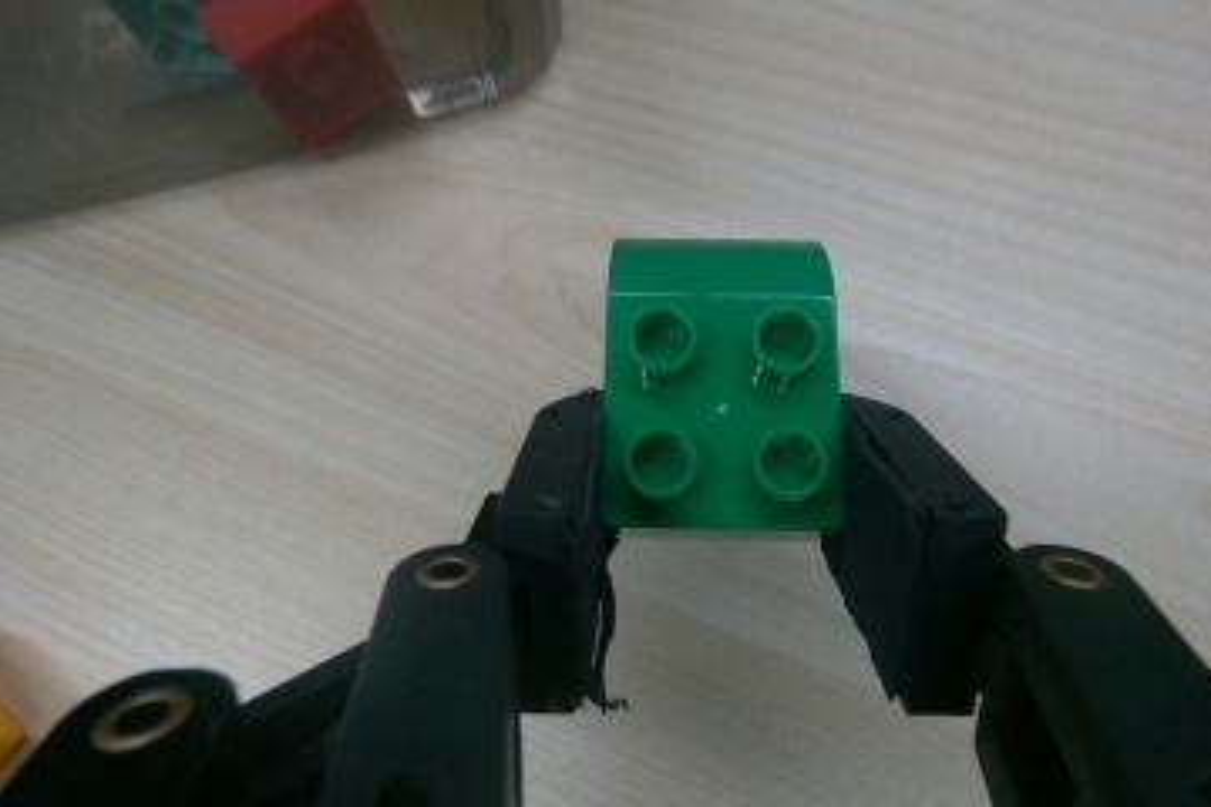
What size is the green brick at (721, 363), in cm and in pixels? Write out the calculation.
Actual size: about 4.1 cm
Edges: (721, 240), (721, 529)
Size in pixels = 529 - 240 = 289 px
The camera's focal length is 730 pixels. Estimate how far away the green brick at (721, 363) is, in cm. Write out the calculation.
Distance from the camera = focal length * actual size / size in pixels = 730 * 4.1 / 289 = 10.4 cm
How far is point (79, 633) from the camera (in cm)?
15.5
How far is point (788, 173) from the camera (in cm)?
18.9
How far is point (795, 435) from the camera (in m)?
0.093
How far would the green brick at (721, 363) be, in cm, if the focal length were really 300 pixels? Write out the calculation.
Distance from the camera = focal length * actual size / size in pixels = 300 * 4.1 / 289 = 4.3 cm
